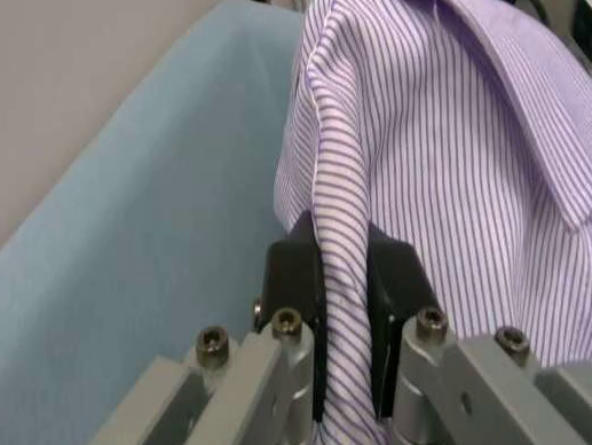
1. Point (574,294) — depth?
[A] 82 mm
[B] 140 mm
B
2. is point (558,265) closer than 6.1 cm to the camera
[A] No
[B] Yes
A
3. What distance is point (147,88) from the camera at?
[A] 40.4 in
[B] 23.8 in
B
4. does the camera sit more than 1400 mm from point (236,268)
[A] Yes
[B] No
B
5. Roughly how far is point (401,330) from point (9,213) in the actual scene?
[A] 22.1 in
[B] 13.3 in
A
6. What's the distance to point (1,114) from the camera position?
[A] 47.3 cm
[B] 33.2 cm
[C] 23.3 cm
A
